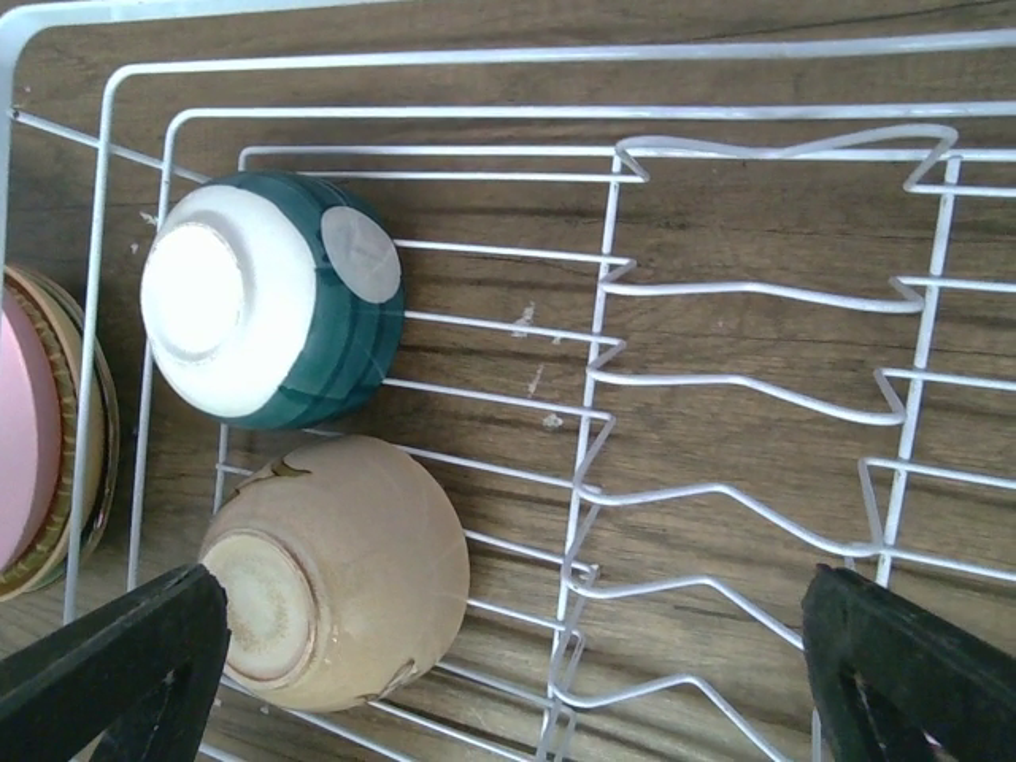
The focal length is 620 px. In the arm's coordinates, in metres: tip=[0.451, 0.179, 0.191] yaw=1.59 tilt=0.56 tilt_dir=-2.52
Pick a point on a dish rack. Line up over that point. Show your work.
Dish rack: at (932, 154)
Spot straight below the gripper: (653, 472)
Offset right in the picture ≈ 0.089 m
Offset up in the picture ≈ 0.106 m
Picture right, in the arm's axes = (cos(yaw), sin(yaw)) = (cos(1.59), sin(1.59)) = (-0.019, 1.000)
Picture up, in the arm's axes = (-sin(yaw), cos(yaw)) = (-1.000, -0.019)
Move = offset right × picture right + offset up × picture up = 0.089 × (-0.019, 1.000) + 0.106 × (-1.000, -0.019) = (-0.108, 0.087) m
Goal = tip + move = (0.451, 0.179) + (-0.108, 0.087) = (0.343, 0.266) m
Distance to move = √((-0.108)² + 0.087²) = 0.139 m
Lined up before moving (within 0.02 m)? 0.139 ≥ 0.02, so no
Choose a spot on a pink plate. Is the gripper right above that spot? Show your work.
Pink plate: at (29, 405)
Spot straight below the gripper: (653, 472)
Offset right in the picture ≈ -0.289 m
Offset up in the picture ≈ 0.026 m
Picture right, in the arm's axes = (cos(yaw), sin(yaw)) = (cos(1.59), sin(1.59)) = (-0.019, 1.000)
Picture up, in the arm's axes = (-sin(yaw), cos(yaw)) = (-1.000, -0.019)
Move = offset right × picture right + offset up × picture up = -0.289 × (-0.019, 1.000) + 0.026 × (-1.000, -0.019) = (-0.021, -0.289) m
Goal = tip + move = (0.451, 0.179) + (-0.021, -0.289) = (0.430, -0.110) m
Distance to move = √((-0.021)² + (-0.289)²) = 0.290 m
Lined up (within 0.02 m)? 0.290 ≥ 0.02, so no
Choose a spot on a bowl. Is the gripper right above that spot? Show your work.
Bowl: at (273, 297)
Spot straight below the gripper: (653, 472)
Offset right in the picture ≈ -0.127 m
Offset up in the picture ≈ 0.067 m
Picture right, in the arm's axes = (cos(yaw), sin(yaw)) = (cos(1.59), sin(1.59)) = (-0.019, 1.000)
Picture up, in the arm's axes = (-sin(yaw), cos(yaw)) = (-1.000, -0.019)
Move = offset right × picture right + offset up × picture up = -0.127 × (-0.019, 1.000) + 0.067 × (-1.000, -0.019) = (-0.065, -0.128) m
Goal = tip + move = (0.451, 0.179) + (-0.065, -0.128) = (0.386, 0.051) m
Distance to move = √((-0.065)² + (-0.128)²) = 0.144 m
Lined up (within 0.02 m)? 0.144 ≥ 0.02, so no
